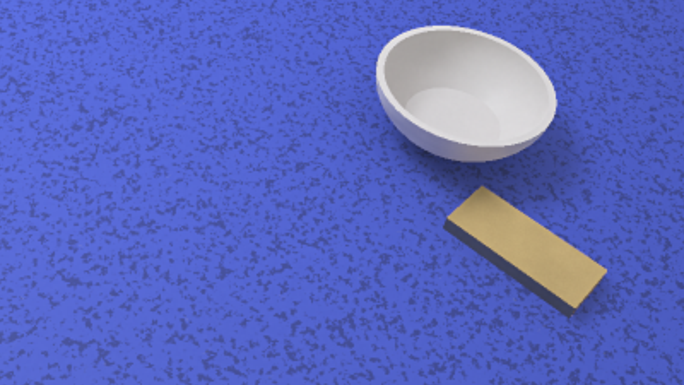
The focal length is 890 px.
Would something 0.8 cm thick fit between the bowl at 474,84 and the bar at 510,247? Yes
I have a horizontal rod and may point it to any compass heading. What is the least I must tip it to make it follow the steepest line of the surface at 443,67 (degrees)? 49
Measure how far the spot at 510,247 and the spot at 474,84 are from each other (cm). 12.1
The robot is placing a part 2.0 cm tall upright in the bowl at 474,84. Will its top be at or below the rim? Yes
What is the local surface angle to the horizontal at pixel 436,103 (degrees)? 0
